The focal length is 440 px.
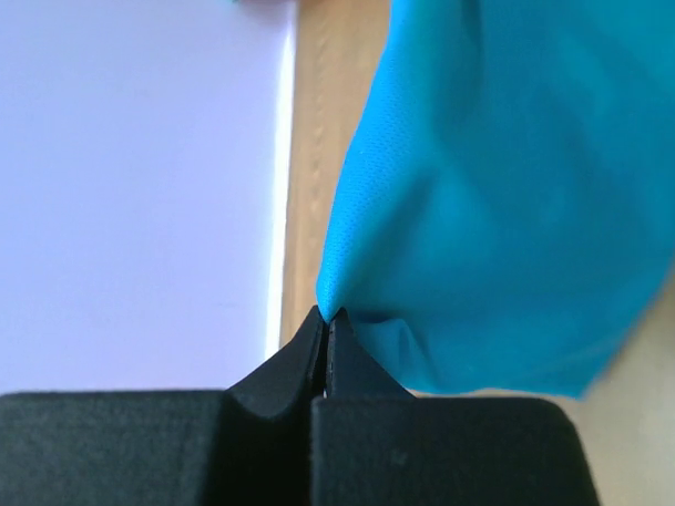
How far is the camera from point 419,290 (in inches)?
6.33

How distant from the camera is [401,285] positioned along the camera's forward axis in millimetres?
154

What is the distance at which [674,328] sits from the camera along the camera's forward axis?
0.775ft

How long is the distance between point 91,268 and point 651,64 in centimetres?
49.8

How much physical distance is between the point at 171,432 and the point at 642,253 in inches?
9.98

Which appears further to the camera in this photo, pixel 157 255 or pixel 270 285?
pixel 270 285

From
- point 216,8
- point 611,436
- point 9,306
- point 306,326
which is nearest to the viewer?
point 306,326

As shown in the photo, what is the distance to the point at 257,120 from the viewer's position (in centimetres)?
57.3

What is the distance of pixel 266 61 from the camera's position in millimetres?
577

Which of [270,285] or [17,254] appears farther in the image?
[270,285]

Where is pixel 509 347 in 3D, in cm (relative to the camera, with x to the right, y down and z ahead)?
(7.7, 4.2, 19.0)

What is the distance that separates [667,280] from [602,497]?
0.140 meters

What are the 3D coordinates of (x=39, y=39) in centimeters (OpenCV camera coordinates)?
(-28.9, -20.7, 42.8)

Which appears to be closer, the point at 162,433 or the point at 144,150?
the point at 162,433

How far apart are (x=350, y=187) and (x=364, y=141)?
1.5 cm

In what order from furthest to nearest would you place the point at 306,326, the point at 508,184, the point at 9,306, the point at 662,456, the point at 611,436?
the point at 9,306 → the point at 611,436 → the point at 662,456 → the point at 508,184 → the point at 306,326

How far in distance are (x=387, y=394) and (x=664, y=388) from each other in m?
0.245

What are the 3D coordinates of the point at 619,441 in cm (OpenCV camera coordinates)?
(17.1, 11.4, 25.5)

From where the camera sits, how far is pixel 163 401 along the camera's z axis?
34 mm

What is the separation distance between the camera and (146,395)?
1.35 inches

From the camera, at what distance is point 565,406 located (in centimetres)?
28.0

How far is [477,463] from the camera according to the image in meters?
0.030

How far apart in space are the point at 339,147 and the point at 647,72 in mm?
316
